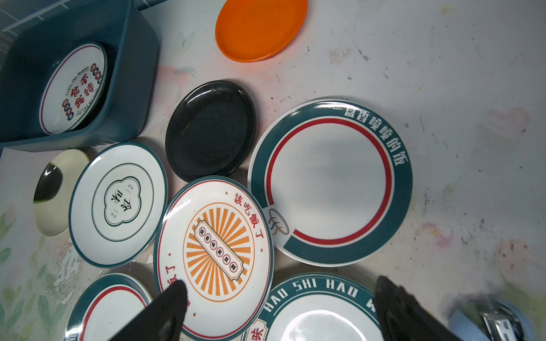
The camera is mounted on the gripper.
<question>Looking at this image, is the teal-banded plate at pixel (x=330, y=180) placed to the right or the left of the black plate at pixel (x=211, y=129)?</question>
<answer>right</answer>
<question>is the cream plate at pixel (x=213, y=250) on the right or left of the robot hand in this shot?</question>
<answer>left</answer>
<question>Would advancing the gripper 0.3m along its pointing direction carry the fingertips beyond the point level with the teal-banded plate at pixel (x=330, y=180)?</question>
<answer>yes</answer>
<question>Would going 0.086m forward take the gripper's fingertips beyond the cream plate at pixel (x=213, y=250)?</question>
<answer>no</answer>
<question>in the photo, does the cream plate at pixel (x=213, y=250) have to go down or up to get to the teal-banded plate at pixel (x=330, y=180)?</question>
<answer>up</answer>
